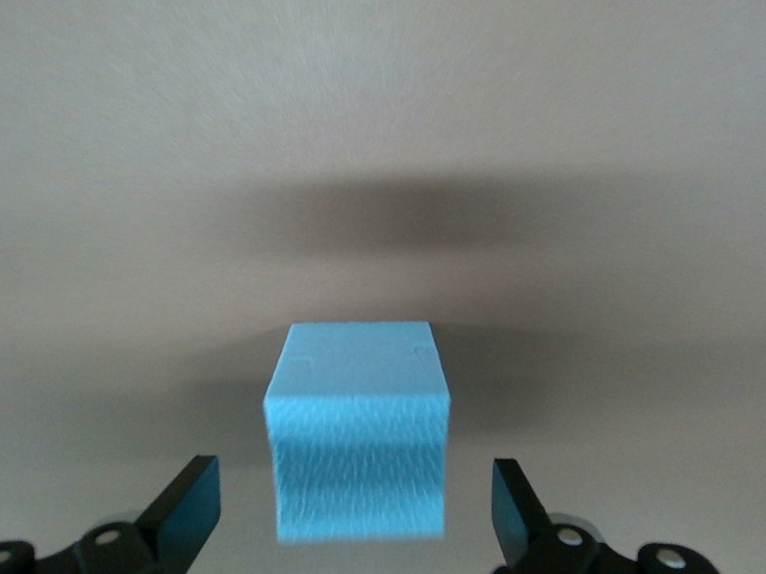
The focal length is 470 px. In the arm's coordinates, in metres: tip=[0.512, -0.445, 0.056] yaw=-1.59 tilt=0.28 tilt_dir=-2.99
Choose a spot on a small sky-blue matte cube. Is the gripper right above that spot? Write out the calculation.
Small sky-blue matte cube: at (358, 432)
Going straight down, the gripper lands at: (357, 467)
Gap right in the image ≈ 0.001 m
Gap up in the image ≈ 0.025 m
Image right, in the arm's axes = (cos(yaw), sin(yaw)) = (cos(-1.59), sin(-1.59)) = (-0.019, -1.000)
Image up, in the arm's axes = (-sin(yaw), cos(yaw)) = (1.000, -0.019)
Move = gap right × image right + gap up × image up = 0.001 × (-0.019, -1.000) + 0.025 × (1.000, -0.019) = (0.025, -0.001) m
New position = tip + move = (0.512, -0.445) + (0.025, -0.001) = (0.537, -0.446) m
Distance to move = √(0.025² + (-0.001)²) = 0.025 m
Lined up (within 0.02 m)? 0.025 ≥ 0.02, so no
